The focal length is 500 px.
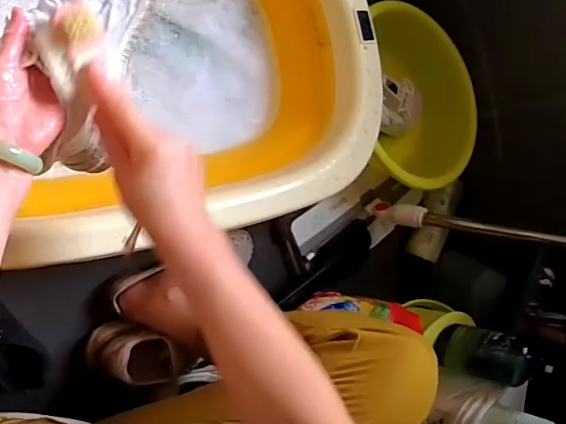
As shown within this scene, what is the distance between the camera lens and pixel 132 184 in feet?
1.275

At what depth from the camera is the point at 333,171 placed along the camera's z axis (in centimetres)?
72.0

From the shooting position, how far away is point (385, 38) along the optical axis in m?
0.977

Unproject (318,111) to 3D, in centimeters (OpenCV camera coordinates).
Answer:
(6.1, -15.7, 80.4)

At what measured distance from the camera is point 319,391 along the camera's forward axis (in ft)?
1.234

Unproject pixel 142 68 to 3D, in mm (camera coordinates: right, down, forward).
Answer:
(-201, -209, 689)

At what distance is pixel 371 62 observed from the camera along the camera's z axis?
76.1cm

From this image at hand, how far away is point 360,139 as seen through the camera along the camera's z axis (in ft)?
2.440

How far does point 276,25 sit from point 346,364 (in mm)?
569

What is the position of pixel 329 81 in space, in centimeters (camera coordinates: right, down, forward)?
(8.1, -20.3, 79.7)

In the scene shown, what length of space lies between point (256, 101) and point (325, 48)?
14.5 centimetres

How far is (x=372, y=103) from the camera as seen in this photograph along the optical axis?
0.763m

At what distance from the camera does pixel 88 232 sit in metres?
0.509

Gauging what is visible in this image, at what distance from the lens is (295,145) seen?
0.797 m
